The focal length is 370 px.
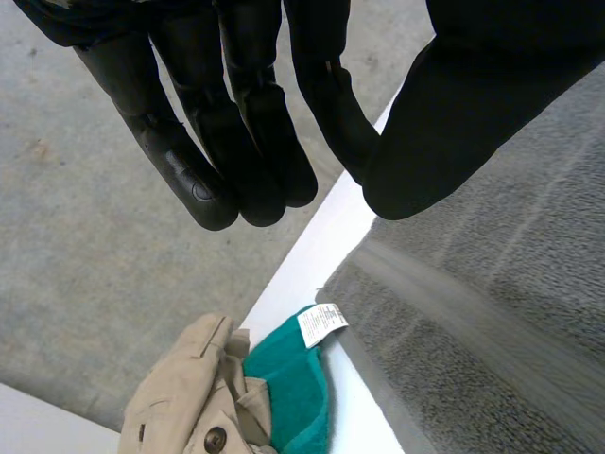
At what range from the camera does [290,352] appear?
1.112ft

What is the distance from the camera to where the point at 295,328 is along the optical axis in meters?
0.35

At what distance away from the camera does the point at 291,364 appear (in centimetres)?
32.8

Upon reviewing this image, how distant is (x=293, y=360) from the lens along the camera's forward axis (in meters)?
0.33

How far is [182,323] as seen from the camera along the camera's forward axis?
2.077 ft
